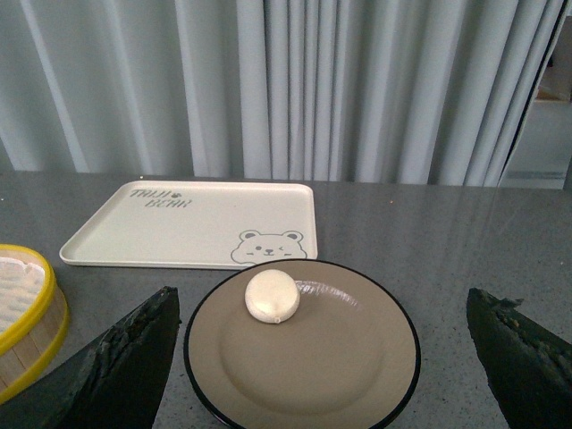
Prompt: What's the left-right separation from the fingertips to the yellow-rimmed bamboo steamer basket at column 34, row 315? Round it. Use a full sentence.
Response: The lateral shift required before the jaws line up with the yellow-rimmed bamboo steamer basket at column 34, row 315 is 25 cm left.

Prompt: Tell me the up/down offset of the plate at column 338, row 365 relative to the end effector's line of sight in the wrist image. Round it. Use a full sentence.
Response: For the arm to point straight at the plate at column 338, row 365, its up/down shift in the gripper's own frame is 23 cm down.

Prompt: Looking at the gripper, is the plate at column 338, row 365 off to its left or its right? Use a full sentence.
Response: For alignment with the plate at column 338, row 365, the direction of travel is right.

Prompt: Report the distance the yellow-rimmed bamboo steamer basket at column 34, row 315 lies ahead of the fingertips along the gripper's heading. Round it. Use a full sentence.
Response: The along-axis distance from the fingertips to the yellow-rimmed bamboo steamer basket at column 34, row 315 works out to 17 cm.

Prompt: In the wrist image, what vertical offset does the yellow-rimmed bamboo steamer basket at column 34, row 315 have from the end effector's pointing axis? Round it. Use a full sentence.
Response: The vertical component of the yellow-rimmed bamboo steamer basket at column 34, row 315's offset from the gripper axis, in the wrist image, is 18 cm down.

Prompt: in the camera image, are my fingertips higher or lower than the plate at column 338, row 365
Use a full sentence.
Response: The fingertips are higher in the camera image.

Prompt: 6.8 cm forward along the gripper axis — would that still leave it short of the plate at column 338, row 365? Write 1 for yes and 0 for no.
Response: 1

